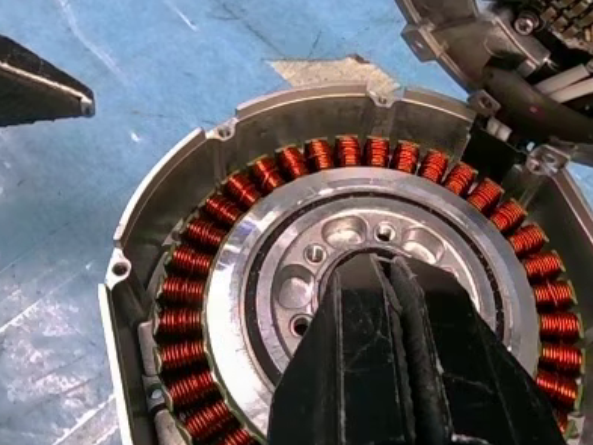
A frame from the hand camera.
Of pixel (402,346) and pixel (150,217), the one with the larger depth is pixel (150,217).
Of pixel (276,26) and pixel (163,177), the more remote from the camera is pixel (276,26).
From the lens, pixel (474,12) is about 9.9 cm away.
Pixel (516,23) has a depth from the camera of 9.8 cm.
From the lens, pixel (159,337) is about 10.1 cm away.
